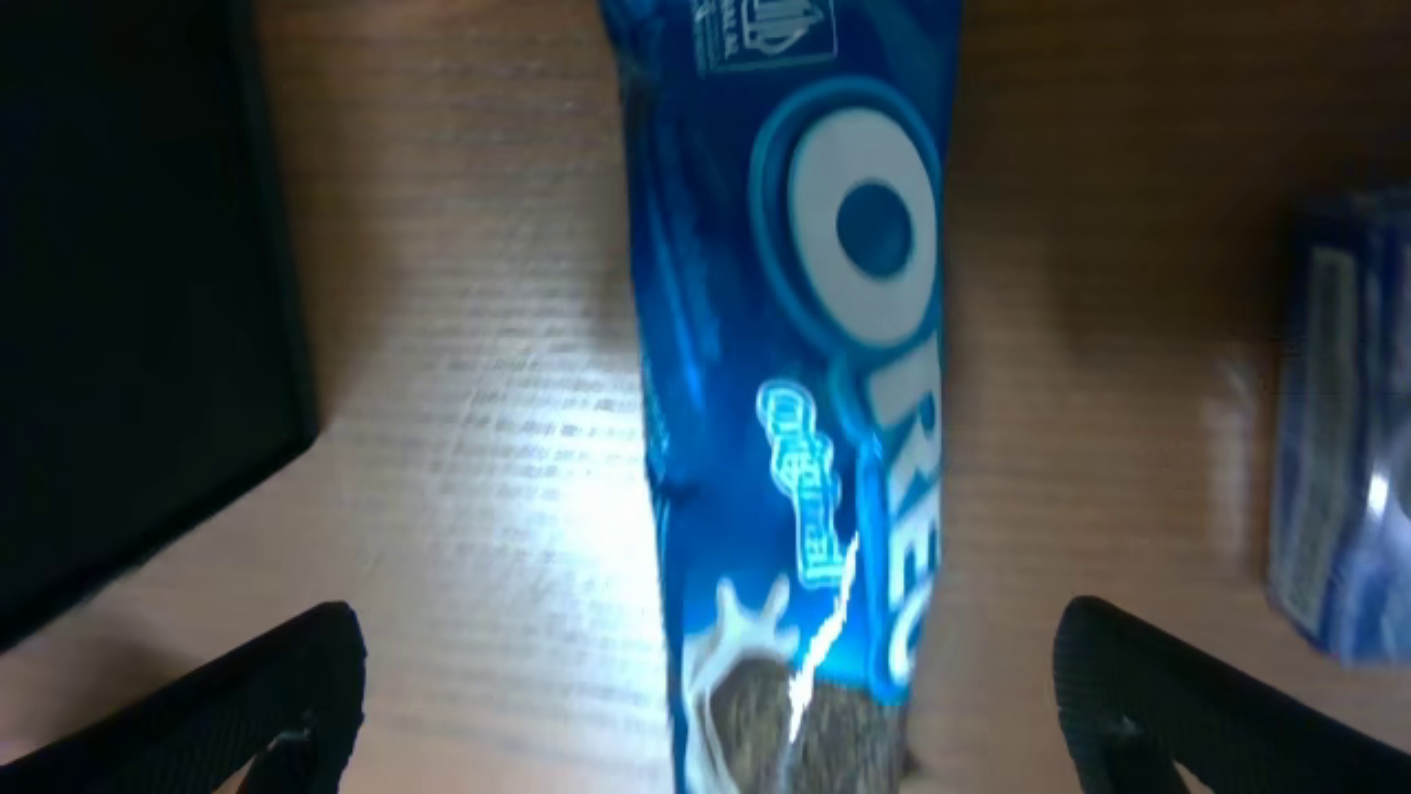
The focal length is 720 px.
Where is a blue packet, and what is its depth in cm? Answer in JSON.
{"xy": [785, 91], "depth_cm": 8.3}
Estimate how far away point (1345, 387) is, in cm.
10.8
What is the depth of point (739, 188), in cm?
8.6
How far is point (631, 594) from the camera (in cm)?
15.8
